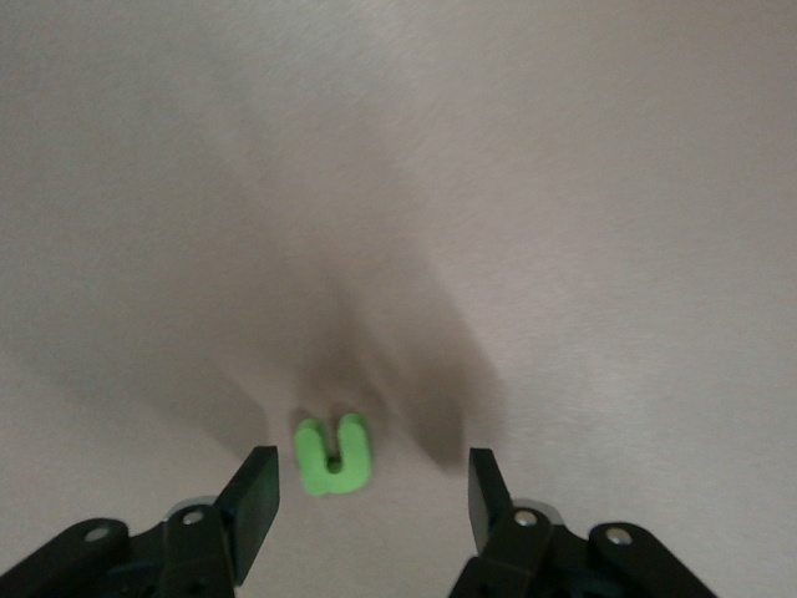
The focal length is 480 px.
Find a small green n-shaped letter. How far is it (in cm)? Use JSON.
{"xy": [344, 474], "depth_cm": 15.2}
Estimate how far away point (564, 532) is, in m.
0.115
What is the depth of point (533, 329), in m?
0.154
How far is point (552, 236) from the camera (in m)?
0.149
